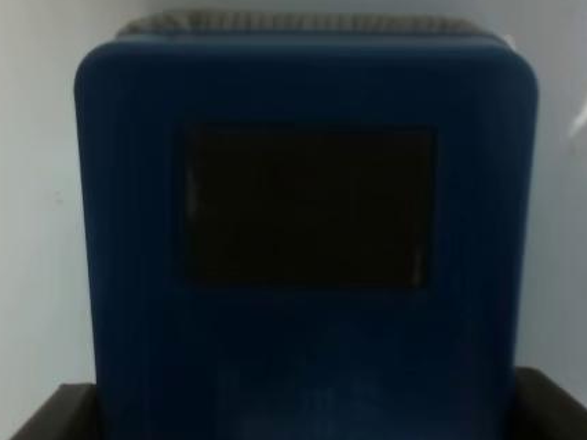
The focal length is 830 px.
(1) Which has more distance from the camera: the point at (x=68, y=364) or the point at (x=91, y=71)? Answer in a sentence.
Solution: Ranking the point at (x=91, y=71) and the point at (x=68, y=364) by depth, the farther comes out as the point at (x=68, y=364).
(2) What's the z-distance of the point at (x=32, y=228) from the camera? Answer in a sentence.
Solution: The estimated depth of the point at (x=32, y=228) from the camera is 5.4 inches.
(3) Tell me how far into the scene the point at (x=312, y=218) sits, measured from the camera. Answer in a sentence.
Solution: Looking through the camera, the point at (x=312, y=218) is about 3.8 inches away.
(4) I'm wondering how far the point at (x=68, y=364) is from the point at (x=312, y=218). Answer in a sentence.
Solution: From the point at (x=312, y=218) to the point at (x=68, y=364) it is 2.6 inches.
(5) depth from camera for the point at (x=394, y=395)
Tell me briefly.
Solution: The depth of the point at (x=394, y=395) is 4.0 inches.
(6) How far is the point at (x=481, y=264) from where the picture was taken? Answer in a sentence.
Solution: Looking through the camera, the point at (x=481, y=264) is about 3.8 inches away.
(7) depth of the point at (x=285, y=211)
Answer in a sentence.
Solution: Along the camera's viewing axis, the point at (x=285, y=211) is 3.8 inches out.
